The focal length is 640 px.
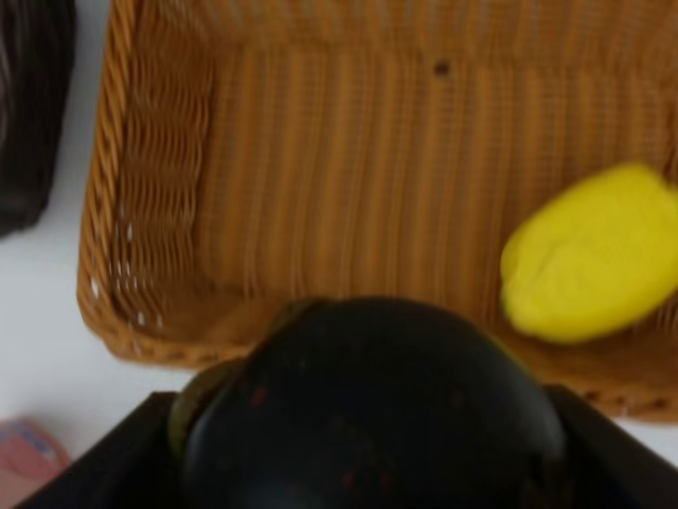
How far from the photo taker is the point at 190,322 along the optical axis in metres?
0.29

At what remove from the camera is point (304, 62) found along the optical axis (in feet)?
1.11

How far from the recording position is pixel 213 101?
0.34 meters

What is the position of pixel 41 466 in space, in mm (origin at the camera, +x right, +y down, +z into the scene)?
(-144, 101, 315)

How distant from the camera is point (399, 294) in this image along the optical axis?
316mm

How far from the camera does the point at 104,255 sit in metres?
0.28

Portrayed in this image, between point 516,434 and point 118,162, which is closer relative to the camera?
point 516,434

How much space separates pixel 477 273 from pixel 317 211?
3.38 inches

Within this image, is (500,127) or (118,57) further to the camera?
(500,127)

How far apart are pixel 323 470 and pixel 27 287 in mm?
319

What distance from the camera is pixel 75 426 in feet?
1.11

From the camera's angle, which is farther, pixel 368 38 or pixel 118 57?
pixel 368 38

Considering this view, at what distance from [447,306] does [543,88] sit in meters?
0.12

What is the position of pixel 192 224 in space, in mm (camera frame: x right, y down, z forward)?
(-75, -18, 328)

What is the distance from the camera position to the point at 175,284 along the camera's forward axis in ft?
1.02

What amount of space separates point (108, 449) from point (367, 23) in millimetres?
270

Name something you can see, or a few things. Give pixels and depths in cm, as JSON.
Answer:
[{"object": "dark green round fruit", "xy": [371, 414], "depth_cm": 8.3}]

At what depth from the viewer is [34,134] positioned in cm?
31.4
